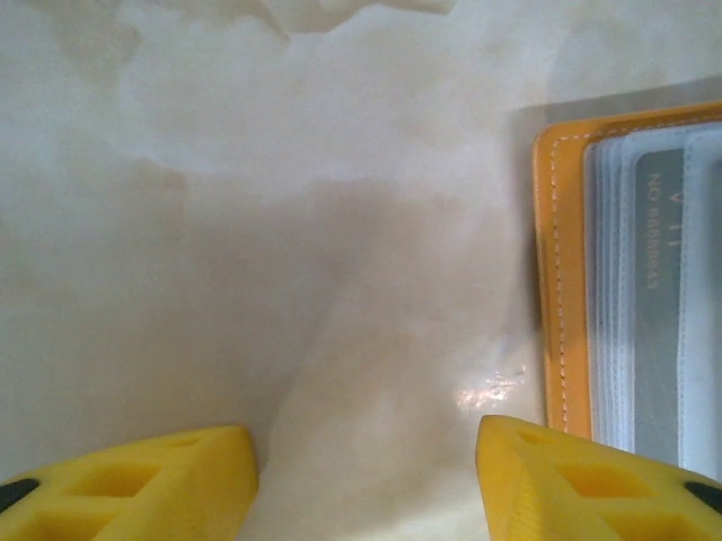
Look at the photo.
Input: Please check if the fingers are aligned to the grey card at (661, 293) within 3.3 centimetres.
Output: No.
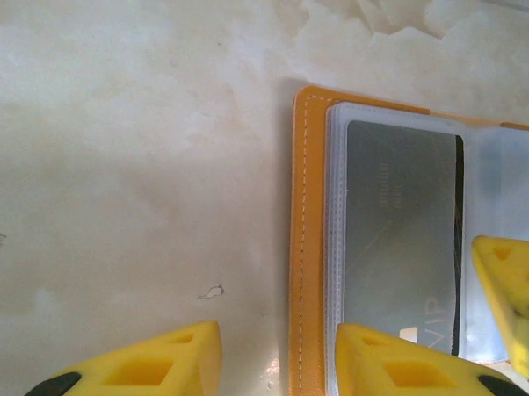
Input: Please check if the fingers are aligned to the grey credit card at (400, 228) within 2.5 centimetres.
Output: No.
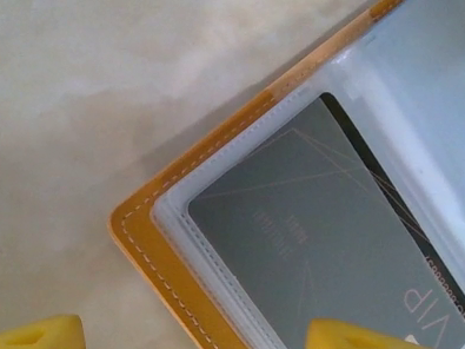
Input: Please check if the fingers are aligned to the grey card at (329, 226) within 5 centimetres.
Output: Yes.
